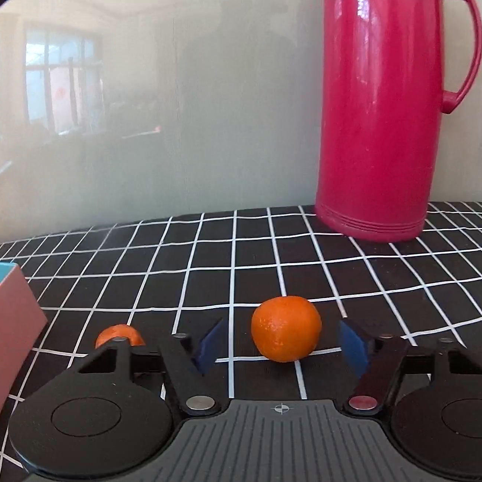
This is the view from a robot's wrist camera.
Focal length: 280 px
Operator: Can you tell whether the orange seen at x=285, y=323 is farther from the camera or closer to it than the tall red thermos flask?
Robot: Closer.
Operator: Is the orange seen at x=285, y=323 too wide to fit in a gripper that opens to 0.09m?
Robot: No.
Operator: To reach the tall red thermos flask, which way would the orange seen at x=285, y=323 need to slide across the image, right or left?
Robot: Right.
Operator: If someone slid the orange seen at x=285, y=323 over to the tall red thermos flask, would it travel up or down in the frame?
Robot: Up.
